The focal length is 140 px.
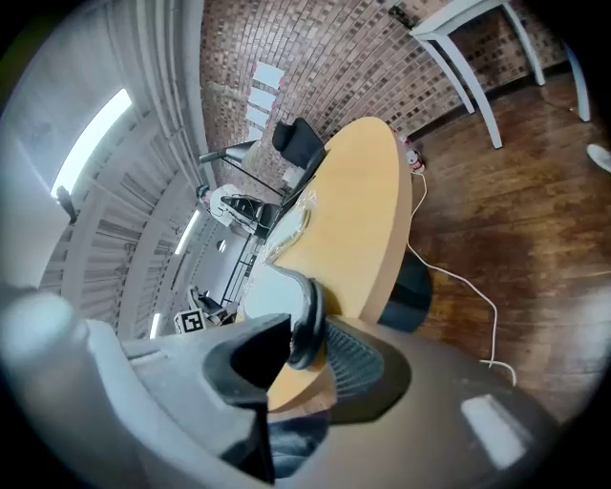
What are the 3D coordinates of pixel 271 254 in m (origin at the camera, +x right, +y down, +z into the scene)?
(-0.092, 0.027, 0.371)

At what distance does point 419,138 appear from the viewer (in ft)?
3.256

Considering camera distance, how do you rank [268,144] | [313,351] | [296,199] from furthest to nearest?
[268,144], [296,199], [313,351]

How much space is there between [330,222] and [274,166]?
96.13 inches

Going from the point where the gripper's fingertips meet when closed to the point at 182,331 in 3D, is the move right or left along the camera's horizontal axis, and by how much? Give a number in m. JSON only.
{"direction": "left", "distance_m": 0.305}

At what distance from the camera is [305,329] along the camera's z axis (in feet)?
0.322

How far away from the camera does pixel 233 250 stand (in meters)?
4.419

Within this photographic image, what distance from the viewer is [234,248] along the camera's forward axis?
14.561 feet

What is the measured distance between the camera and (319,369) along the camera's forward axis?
98 mm

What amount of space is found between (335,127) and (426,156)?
94.8cm

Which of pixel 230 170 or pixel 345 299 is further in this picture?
pixel 230 170

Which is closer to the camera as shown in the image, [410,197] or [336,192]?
[410,197]

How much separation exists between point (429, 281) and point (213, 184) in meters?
4.766

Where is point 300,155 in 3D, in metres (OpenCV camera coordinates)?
(-0.065, -0.918, 1.350)

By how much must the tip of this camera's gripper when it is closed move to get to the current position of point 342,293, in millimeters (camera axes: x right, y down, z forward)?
(37, -11, 11)

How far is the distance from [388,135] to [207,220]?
17.185 ft

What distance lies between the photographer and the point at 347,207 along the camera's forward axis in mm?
174

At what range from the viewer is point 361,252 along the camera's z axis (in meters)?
0.119

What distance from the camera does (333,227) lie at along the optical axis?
0.603 feet

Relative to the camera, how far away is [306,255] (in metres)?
0.219

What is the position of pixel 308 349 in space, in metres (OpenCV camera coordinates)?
(0.002, 0.080, 0.096)

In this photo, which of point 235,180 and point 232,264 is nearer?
point 235,180

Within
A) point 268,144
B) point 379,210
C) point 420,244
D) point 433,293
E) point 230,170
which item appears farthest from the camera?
point 230,170

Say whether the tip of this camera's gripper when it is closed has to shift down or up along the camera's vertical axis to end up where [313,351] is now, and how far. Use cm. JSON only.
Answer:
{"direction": "down", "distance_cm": 2.9}

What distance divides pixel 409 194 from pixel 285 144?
1.569 m

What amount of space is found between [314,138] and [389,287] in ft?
4.650

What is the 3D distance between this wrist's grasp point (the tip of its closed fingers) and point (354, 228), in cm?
9.6
